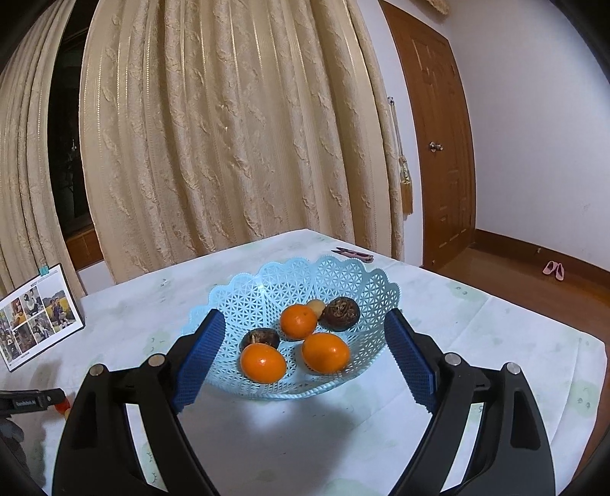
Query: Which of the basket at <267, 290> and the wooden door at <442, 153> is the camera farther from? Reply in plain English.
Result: Farther: the wooden door
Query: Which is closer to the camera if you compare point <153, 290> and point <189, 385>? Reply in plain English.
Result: Point <189, 385> is closest.
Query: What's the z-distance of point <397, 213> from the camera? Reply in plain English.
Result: Somewhere near 96.5 centimetres.
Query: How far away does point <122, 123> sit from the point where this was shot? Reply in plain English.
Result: 46.7 centimetres or so.
